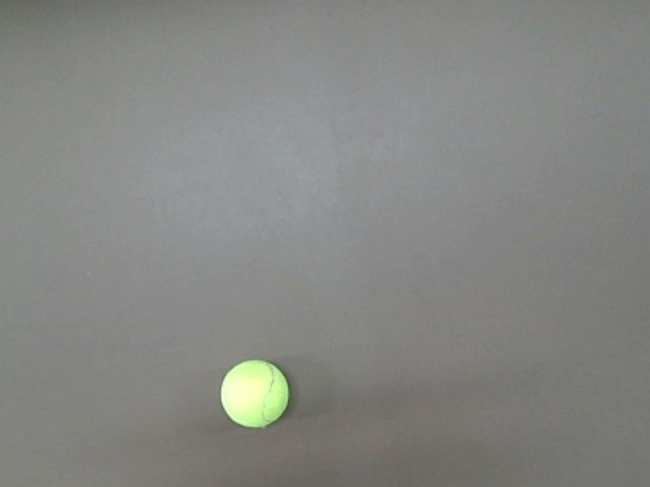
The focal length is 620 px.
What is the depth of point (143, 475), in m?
0.649
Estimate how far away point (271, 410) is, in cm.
58.8
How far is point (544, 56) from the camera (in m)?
0.595
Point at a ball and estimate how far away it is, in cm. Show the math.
Position in the image: (255, 394)
Opposite edges: (220, 393), (290, 393)
Apparent span = 290 - 220 = 70 px
Real span ≈ 6.7 cm
Distance = focal length * real span / apparent span = 620 * 6.7 / 70 = 59.3 cm
